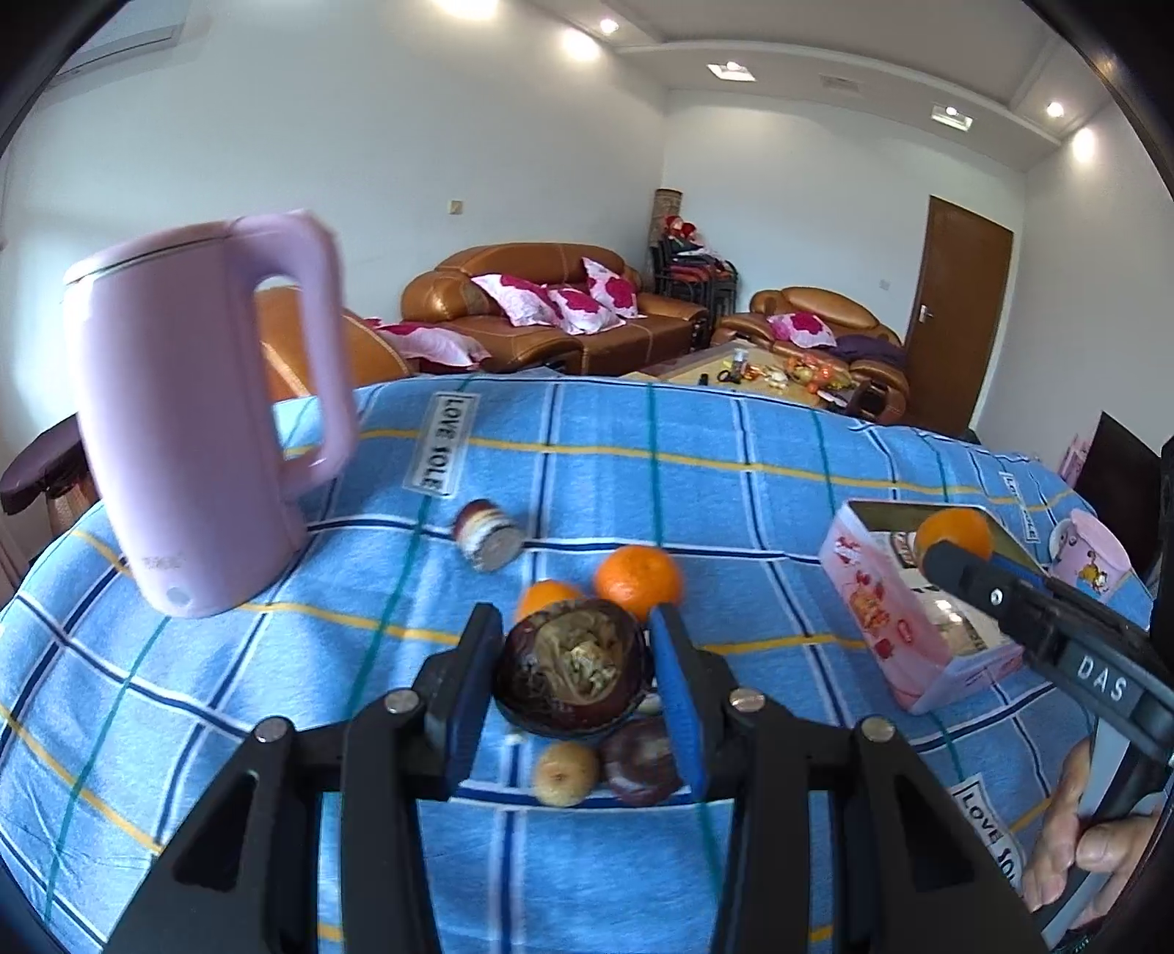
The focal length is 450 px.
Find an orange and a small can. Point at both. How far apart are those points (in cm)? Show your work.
Orange: at (637, 577), depth ≈ 22.1 cm
Small can: at (486, 534), depth ≈ 24.3 cm
Difference in the image plane ≈ 8.2 cm
Depth difference = 24.3 − 22.1 = 2.2 cm
Distance = √(difference in the image plane² + depth difference²) = √(8.2² + 2.2²) = 8.5 cm
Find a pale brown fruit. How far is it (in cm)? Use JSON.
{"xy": [564, 776], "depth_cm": 14.2}
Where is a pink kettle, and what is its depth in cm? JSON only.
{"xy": [197, 481], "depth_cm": 17.2}
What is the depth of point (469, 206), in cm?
220.0
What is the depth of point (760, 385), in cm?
162.8
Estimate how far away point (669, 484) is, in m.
0.31
